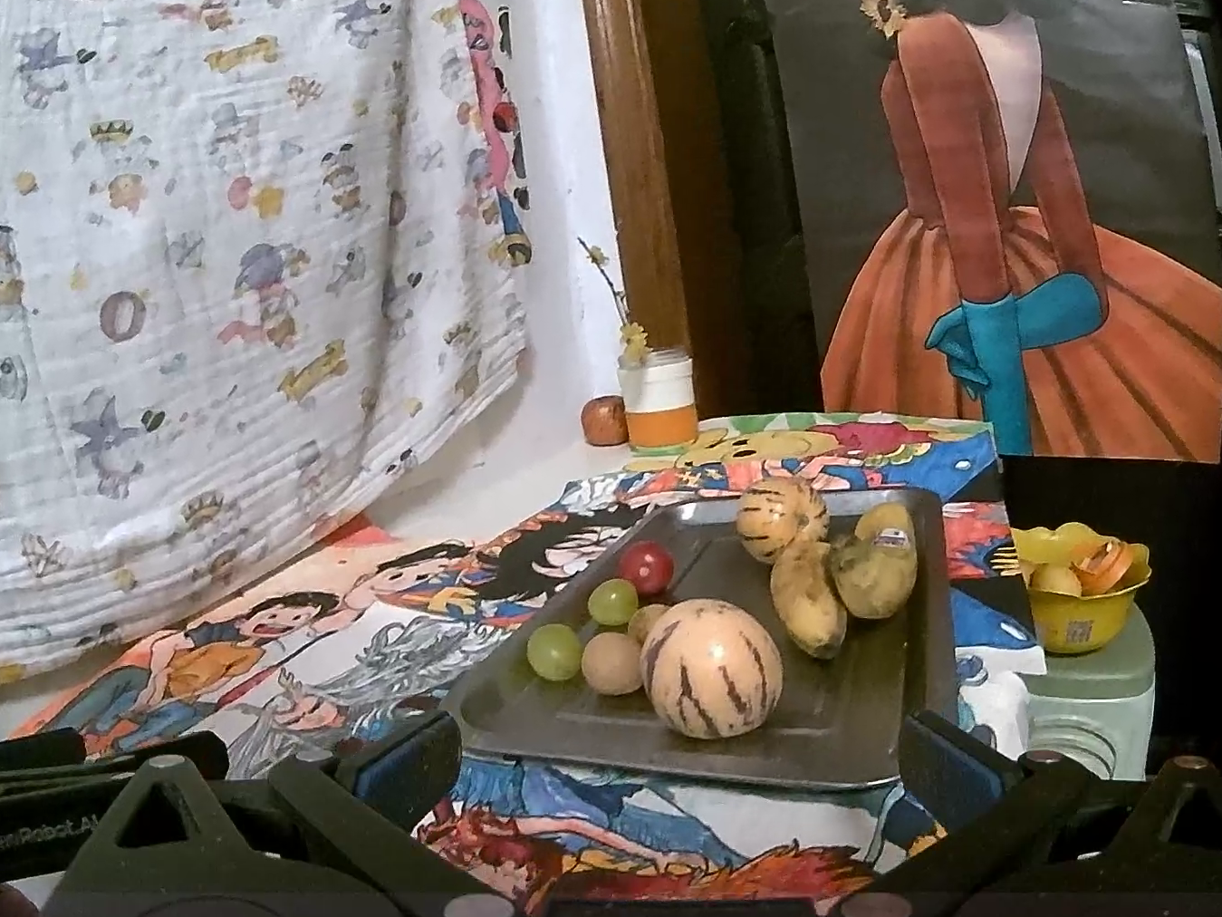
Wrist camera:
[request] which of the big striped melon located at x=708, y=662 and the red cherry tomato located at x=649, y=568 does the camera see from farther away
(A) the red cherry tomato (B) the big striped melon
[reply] (A)
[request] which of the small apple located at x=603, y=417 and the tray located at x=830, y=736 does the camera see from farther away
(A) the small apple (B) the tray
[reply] (A)
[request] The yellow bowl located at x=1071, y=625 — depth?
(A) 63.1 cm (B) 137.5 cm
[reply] (A)
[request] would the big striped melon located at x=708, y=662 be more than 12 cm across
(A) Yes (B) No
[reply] (B)
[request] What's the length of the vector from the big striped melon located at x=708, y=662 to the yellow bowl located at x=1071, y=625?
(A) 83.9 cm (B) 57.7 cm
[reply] (B)
